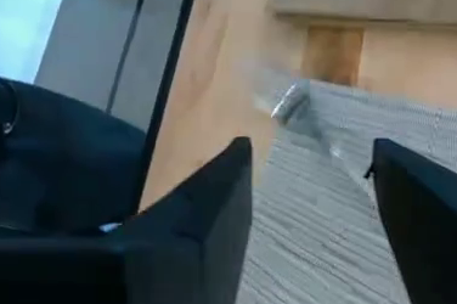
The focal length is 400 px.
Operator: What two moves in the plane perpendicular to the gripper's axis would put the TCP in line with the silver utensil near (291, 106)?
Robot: 1cm to the left, then 4cm down.
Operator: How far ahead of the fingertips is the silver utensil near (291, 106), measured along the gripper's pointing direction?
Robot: 15cm.
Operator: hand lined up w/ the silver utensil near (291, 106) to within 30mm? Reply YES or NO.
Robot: NO.
